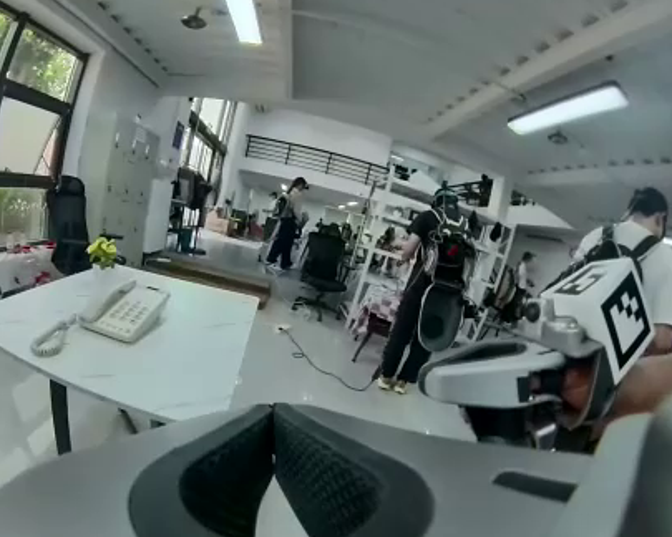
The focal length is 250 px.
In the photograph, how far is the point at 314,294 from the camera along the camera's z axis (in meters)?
3.793

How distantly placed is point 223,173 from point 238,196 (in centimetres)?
60.4

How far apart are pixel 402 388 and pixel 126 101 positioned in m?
4.395

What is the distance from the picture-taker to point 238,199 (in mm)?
4974

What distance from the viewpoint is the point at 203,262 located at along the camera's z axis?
10.793 ft

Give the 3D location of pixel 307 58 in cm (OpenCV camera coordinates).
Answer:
(-18.6, -231.4, 234.3)

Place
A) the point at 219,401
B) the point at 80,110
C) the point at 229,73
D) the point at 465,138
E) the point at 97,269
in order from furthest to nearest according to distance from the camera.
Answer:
the point at 465,138 > the point at 229,73 > the point at 80,110 > the point at 97,269 > the point at 219,401

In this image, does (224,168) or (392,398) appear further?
(224,168)

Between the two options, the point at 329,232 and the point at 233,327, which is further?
the point at 329,232

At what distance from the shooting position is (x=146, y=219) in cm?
265.7

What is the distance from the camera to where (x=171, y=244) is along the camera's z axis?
3.921 m

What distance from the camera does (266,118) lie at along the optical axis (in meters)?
4.754

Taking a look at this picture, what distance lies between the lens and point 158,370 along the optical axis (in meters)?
0.382

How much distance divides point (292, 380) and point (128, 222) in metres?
2.571

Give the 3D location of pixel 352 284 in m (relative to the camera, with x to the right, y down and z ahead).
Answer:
(0.249, 0.232, 3.768)

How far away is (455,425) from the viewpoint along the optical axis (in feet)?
5.861

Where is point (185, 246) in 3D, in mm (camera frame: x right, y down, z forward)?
(-2621, -440, 3863)

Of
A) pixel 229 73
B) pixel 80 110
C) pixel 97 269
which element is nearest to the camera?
pixel 97 269

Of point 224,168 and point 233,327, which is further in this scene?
point 224,168

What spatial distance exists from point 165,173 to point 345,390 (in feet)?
14.156

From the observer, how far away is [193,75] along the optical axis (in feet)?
8.915

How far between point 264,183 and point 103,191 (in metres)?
3.520

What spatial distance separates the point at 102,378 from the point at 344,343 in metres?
2.483
